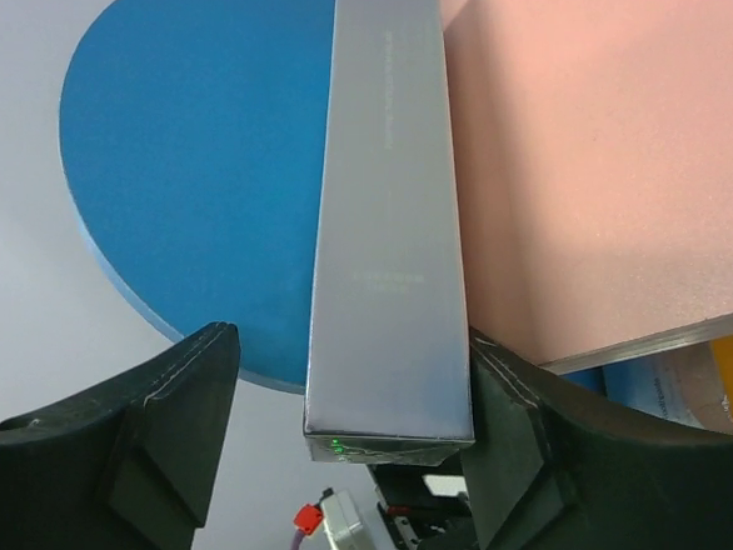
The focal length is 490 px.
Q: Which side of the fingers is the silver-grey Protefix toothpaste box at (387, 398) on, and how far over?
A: Just about 0.5 inches to the right.
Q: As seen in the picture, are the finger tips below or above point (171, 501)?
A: In the picture, the finger tips are above point (171, 501).
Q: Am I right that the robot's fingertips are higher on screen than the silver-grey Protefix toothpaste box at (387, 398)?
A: Yes.
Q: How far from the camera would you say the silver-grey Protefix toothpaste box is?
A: Its depth is about 4.3 inches.
